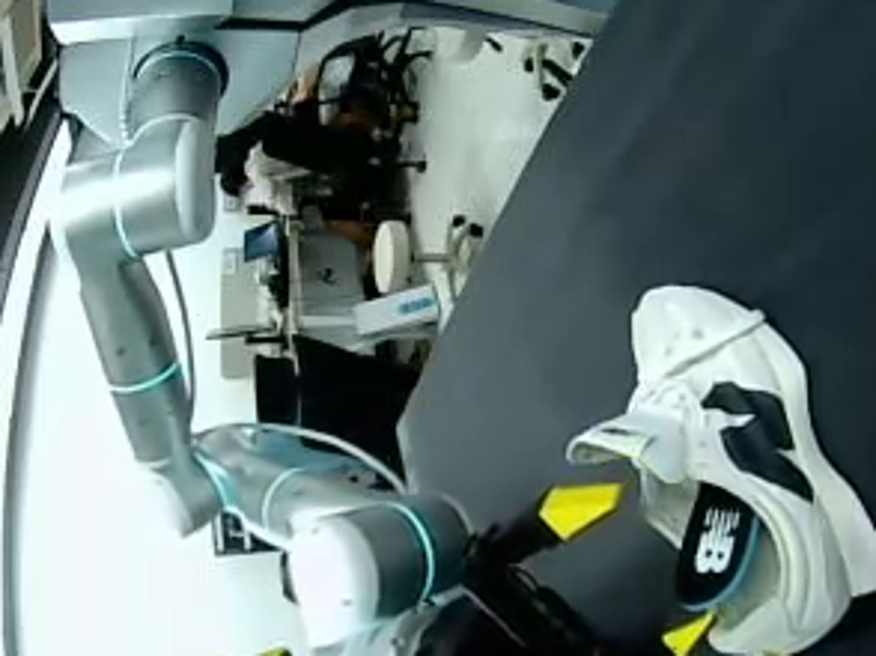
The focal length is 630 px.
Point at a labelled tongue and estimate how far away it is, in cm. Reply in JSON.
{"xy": [719, 544], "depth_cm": 36.0}
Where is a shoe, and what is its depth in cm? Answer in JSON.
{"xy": [719, 410], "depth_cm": 39.1}
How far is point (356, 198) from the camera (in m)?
3.623
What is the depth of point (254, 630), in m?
2.997
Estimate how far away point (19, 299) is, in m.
2.798
